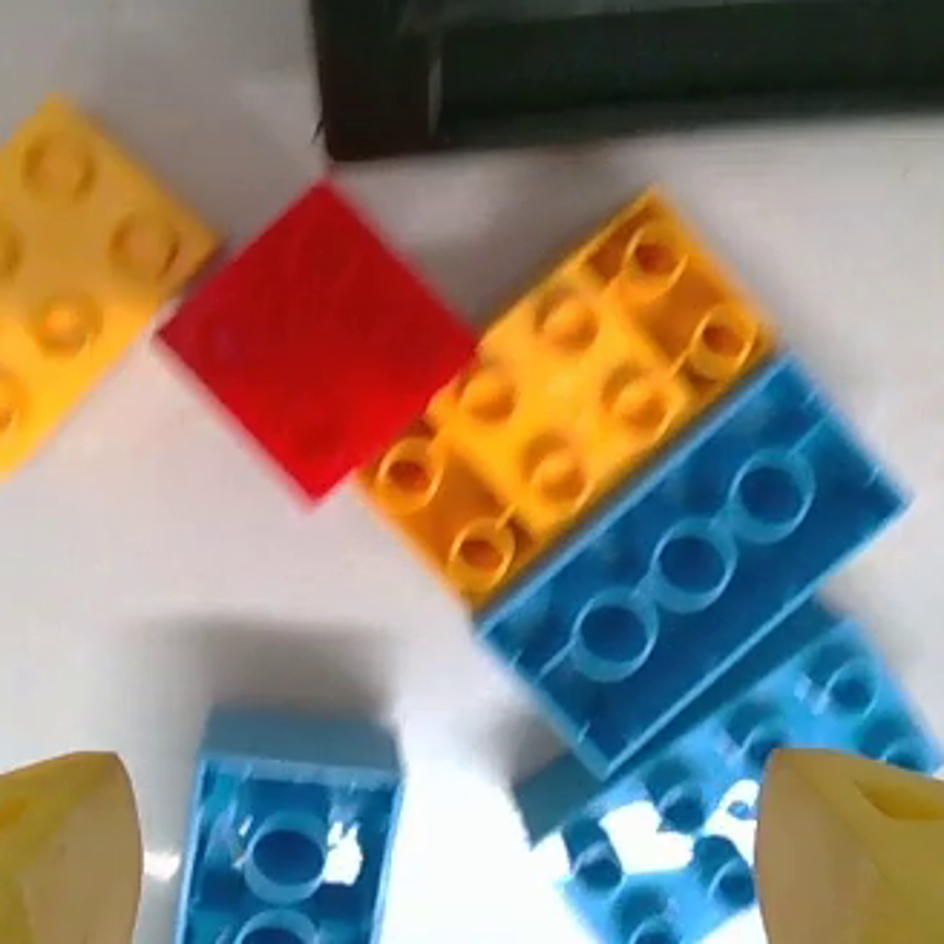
1. Which is horizontally closer to the right edge of the image, the yellow lego at 53,260 or the blue lego at 295,810?
the blue lego
2. If something were placed exactly halfway between the yellow lego at 53,260 and the blue brick at 660,591, would it appear to the right of the yellow lego at 53,260?
yes
3. If the blue brick at 660,591 is dragged toward the blue lego at 295,810, which side of the blue brick at 660,591 leads, right or left?
left
